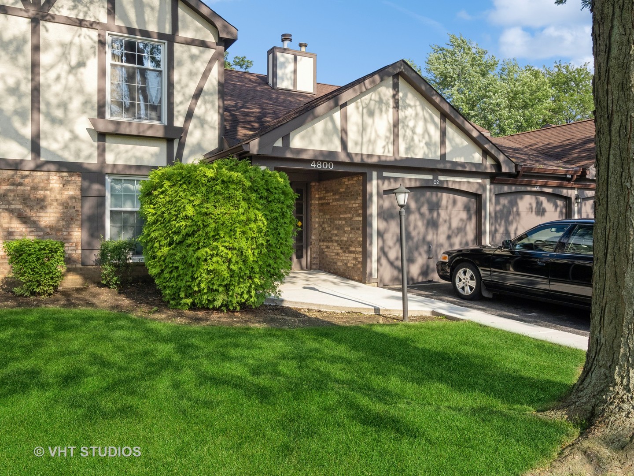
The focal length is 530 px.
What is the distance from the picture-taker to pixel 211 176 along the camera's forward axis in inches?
329

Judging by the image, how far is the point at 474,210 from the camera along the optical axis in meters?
13.9

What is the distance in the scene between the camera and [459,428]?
13.1 ft

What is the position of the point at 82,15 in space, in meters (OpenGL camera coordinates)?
(-4.93, 4.68, -11.16)

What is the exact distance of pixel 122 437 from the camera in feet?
12.6

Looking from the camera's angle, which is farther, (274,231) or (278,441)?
(274,231)

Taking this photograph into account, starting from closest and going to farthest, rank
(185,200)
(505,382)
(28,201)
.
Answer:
1. (505,382)
2. (185,200)
3. (28,201)

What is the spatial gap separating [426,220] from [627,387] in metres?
9.47

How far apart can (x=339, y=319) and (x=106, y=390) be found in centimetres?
448

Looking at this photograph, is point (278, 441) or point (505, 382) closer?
point (278, 441)

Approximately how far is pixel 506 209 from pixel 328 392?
1099cm

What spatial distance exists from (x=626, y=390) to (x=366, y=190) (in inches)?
346

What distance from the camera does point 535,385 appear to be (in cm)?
513

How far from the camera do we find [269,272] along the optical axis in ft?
28.9

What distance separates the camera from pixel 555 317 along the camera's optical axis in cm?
895

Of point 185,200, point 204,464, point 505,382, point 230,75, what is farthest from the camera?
point 230,75

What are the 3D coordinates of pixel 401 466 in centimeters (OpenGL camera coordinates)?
(56, -150, -348)

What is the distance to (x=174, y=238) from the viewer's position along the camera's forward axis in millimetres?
8414

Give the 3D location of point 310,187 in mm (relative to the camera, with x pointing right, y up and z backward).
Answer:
(-174, 1382, -14406)

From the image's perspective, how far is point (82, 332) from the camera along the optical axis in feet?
22.4

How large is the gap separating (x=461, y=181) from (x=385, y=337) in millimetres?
7483

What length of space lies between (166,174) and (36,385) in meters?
4.45

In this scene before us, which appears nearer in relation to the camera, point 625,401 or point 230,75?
point 625,401
